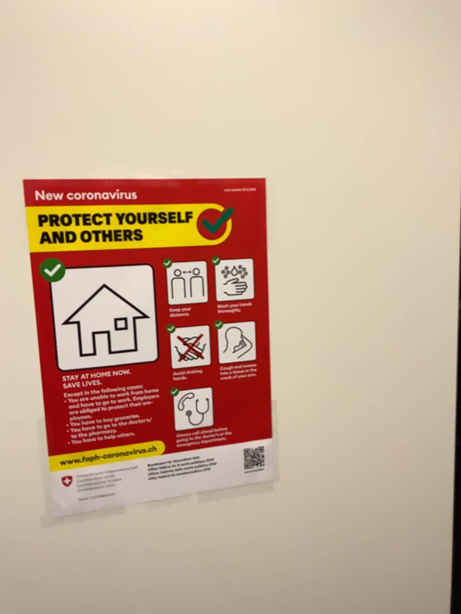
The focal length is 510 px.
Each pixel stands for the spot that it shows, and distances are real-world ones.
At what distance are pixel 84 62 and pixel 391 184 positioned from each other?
17.0 inches

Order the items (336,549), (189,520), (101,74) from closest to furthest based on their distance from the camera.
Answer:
1. (101,74)
2. (189,520)
3. (336,549)

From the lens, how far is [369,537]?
0.78 metres

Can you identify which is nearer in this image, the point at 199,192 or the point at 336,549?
the point at 199,192

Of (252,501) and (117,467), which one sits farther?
(252,501)

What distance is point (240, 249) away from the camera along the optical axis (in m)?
0.67

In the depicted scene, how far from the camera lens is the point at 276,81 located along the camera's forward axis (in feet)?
2.13

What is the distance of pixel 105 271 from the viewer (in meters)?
0.63

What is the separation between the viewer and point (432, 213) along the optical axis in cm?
74

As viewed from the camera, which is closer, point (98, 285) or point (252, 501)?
point (98, 285)

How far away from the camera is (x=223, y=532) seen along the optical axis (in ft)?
2.33

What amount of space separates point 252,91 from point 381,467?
0.57m

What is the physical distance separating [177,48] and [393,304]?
1.48 ft

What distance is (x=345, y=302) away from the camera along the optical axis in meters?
0.72

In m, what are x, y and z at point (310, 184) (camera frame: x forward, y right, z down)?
(0.68, 0.11, -0.16)

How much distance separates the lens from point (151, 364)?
0.65 metres

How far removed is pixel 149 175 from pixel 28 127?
0.15 metres

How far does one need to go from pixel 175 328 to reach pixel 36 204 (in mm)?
226

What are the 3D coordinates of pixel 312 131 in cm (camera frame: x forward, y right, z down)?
(67, 11, -22)

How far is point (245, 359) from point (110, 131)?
1.10ft

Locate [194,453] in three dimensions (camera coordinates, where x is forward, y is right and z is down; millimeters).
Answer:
(688, -47, 208)

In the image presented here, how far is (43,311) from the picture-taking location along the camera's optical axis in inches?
24.2

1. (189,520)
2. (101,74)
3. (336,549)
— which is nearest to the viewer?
(101,74)
